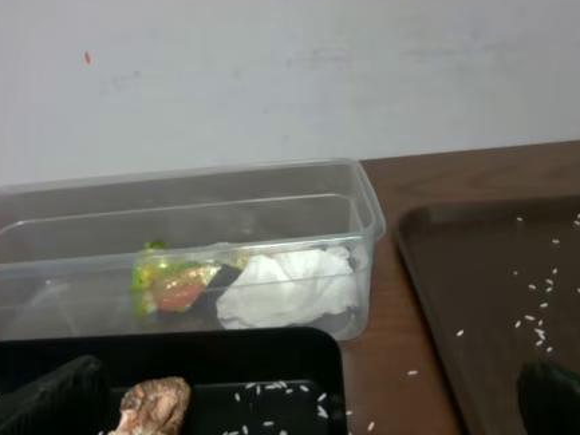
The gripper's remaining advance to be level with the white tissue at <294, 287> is 17.3 cm.
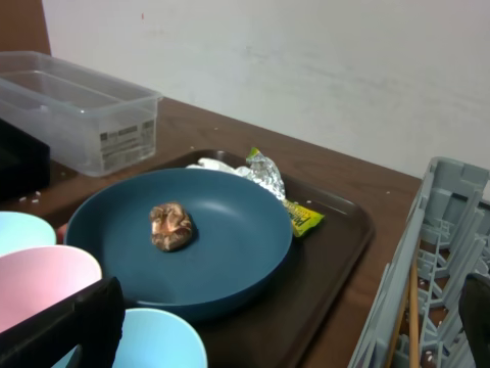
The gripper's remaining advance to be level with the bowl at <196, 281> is 17.2 cm.
